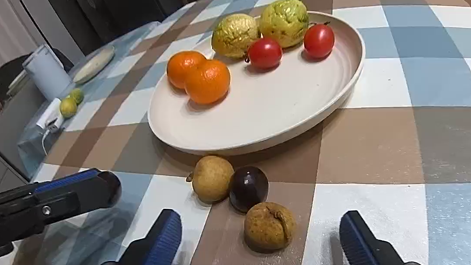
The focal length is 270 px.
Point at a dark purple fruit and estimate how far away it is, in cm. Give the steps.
Pixel: (248, 187)
Edge pixels: (228, 190), (268, 190)
Size in pixels = 268 − 228 = 40 px
True size ≈ 2.3 cm
Depth = focal length × true size ÷ size in pixels = 270 × 2.3 ÷ 40 = 15.5 cm
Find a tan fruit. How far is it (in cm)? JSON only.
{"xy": [212, 178], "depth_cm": 16.2}
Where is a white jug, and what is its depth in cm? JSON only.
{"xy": [44, 73], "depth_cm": 82.5}
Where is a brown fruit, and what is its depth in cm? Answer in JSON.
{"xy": [269, 226], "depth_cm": 12.8}
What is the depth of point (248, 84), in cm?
24.8
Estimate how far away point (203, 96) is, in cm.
23.2
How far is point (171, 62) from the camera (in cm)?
25.2
